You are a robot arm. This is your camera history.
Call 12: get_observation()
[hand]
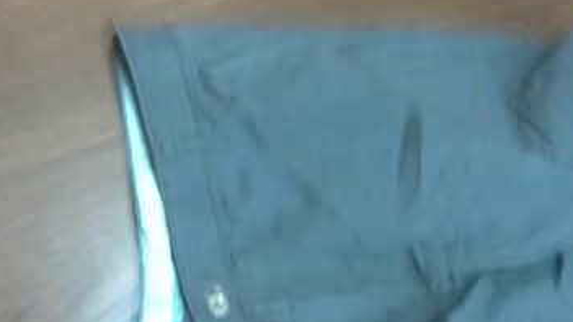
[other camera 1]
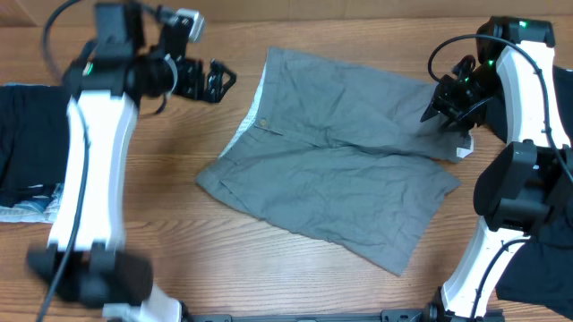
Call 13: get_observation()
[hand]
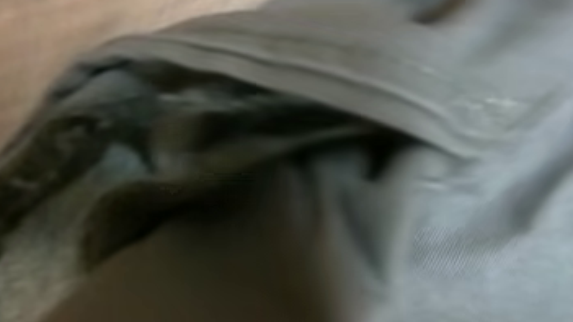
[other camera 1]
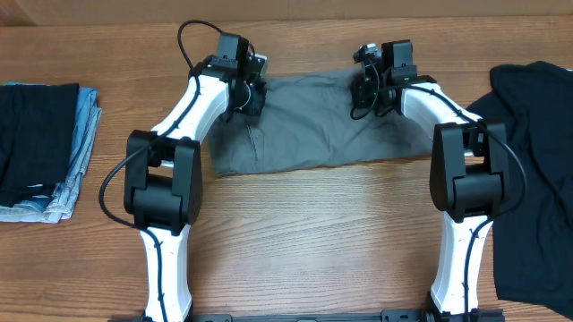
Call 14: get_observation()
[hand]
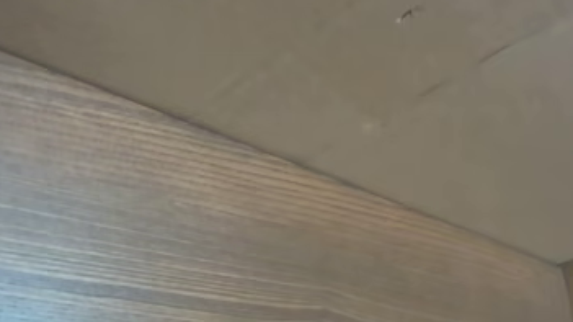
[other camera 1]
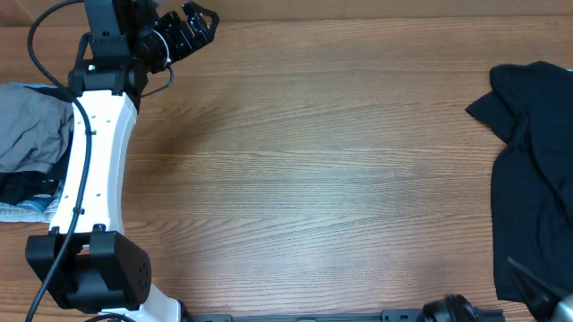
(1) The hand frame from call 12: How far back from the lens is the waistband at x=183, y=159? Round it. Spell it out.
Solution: fifteen inches
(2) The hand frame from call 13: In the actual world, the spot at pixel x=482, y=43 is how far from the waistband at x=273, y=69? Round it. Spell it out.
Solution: two inches
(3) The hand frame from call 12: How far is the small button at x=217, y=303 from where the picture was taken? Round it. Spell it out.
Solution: fourteen inches
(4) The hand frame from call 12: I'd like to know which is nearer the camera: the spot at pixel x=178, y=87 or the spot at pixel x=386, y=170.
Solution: the spot at pixel x=178, y=87
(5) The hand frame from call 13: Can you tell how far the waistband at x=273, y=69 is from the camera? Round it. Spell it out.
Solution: five inches
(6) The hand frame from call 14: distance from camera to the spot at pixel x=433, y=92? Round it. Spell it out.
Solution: nineteen inches
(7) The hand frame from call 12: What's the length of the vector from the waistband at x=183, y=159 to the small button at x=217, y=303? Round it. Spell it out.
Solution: four inches
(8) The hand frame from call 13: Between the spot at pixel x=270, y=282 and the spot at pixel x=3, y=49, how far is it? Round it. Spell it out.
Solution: three inches
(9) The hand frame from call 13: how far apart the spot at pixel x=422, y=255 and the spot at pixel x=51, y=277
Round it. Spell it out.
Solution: three inches
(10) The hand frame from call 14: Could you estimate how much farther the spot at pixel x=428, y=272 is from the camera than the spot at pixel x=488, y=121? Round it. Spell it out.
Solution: six inches
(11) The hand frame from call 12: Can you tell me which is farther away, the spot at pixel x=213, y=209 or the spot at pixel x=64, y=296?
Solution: the spot at pixel x=213, y=209
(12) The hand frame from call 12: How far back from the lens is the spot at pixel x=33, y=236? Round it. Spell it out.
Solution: thirteen inches
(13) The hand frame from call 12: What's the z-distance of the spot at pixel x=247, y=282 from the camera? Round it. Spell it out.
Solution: fifteen inches
